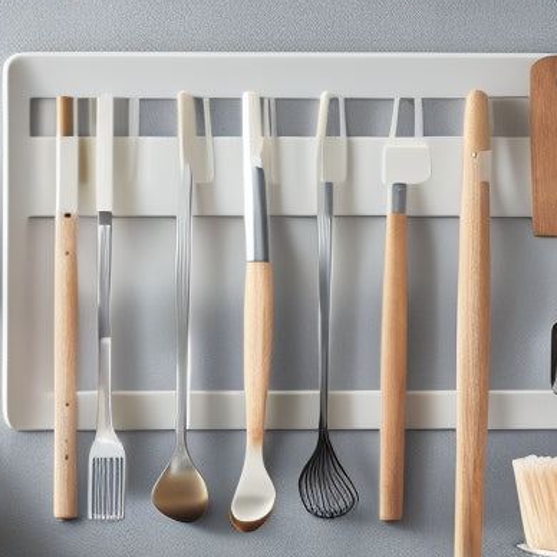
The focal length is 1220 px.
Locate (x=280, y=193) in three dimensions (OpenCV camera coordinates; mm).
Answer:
(3, -109, 1571)

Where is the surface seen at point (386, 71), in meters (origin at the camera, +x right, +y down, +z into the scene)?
(0.14, -0.26, 1.58)

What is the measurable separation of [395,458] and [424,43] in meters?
0.54

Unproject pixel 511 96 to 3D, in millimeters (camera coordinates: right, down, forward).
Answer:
(299, -232, 1581)

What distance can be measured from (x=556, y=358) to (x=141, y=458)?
0.54m

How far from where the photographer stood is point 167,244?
158 cm

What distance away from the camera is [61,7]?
5.27 ft

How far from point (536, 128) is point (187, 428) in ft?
1.92

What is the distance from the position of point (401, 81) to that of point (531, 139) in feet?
0.60

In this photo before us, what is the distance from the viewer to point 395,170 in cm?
155

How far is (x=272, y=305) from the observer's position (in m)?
1.53

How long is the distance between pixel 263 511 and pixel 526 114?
0.61 m

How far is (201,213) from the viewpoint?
1.57 metres

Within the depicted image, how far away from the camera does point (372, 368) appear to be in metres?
1.56

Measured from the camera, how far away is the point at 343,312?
1.56 m

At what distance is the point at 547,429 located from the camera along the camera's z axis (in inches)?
60.9

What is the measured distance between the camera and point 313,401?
5.07 feet

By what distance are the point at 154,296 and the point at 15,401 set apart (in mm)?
221
